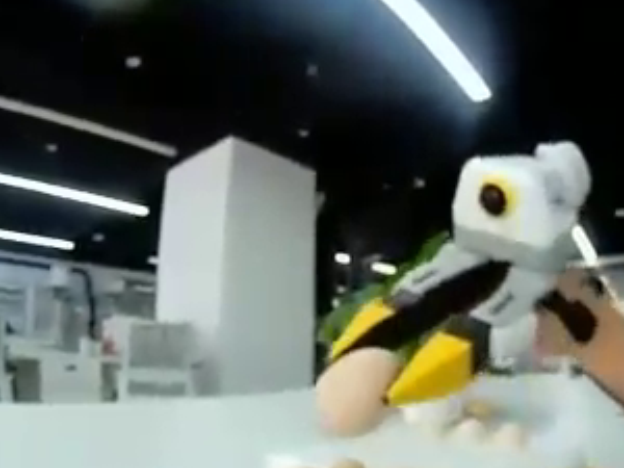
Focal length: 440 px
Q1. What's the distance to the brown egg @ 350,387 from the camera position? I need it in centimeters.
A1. 21.8 cm

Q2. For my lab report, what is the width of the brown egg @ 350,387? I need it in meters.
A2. 0.034 m

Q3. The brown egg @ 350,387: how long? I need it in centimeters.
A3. 4.8 cm

